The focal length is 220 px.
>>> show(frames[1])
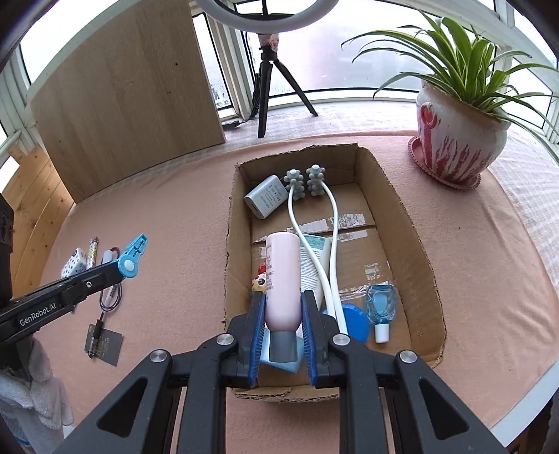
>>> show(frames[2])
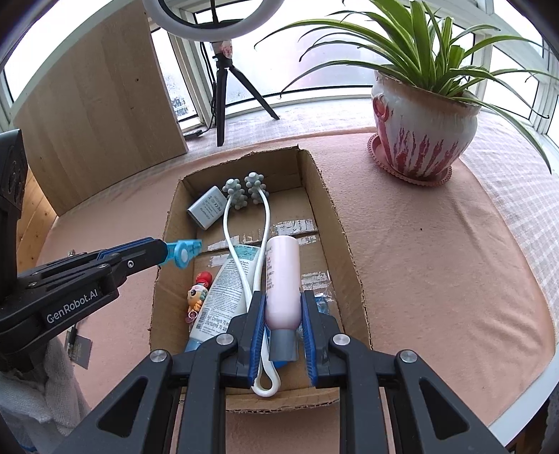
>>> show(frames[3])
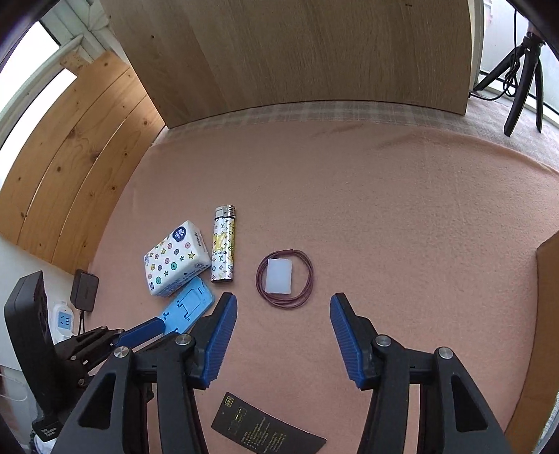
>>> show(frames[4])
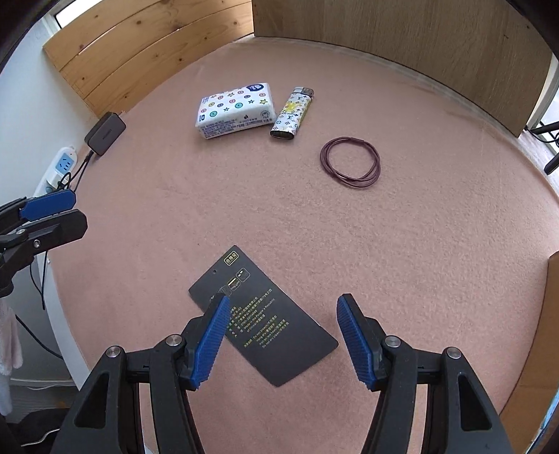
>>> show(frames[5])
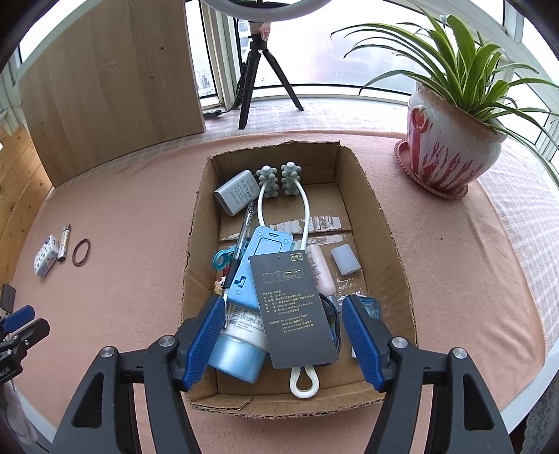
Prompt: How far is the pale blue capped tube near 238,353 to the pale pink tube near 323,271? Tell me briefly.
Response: Somewhere around 0.105 m.

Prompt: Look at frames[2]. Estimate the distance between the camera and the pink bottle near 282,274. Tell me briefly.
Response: It's about 0.115 m away.

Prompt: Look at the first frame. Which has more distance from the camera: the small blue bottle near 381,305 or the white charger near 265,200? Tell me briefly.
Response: Looks like the white charger.

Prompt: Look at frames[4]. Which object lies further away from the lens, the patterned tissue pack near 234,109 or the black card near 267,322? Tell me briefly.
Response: The patterned tissue pack is further.

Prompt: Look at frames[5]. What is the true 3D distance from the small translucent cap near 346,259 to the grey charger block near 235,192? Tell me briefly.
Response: Around 0.142 m.

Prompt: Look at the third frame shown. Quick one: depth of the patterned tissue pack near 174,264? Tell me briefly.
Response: About 0.199 m from the camera.

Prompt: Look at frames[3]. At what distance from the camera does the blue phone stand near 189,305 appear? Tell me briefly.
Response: About 0.200 m.

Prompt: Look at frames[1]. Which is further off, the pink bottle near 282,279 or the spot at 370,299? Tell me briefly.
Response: the spot at 370,299

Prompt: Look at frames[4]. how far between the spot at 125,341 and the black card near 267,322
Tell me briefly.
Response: About 0.133 m apart.

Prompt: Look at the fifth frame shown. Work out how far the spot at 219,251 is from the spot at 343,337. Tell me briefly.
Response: Somewhere around 0.142 m.

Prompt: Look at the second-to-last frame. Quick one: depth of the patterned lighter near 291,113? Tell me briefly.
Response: The camera is 0.193 m from the patterned lighter near 291,113.

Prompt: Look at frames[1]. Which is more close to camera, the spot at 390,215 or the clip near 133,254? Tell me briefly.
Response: The clip near 133,254 is nearer the lens.

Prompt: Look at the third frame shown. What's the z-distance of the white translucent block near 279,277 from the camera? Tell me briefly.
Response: It's about 0.178 m away.

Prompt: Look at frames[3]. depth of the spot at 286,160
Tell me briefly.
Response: Roughly 0.247 m from the viewpoint.

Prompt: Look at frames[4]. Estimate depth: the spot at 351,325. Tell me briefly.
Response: 0.088 m.

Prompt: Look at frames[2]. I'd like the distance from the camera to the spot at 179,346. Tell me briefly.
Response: About 0.174 m.

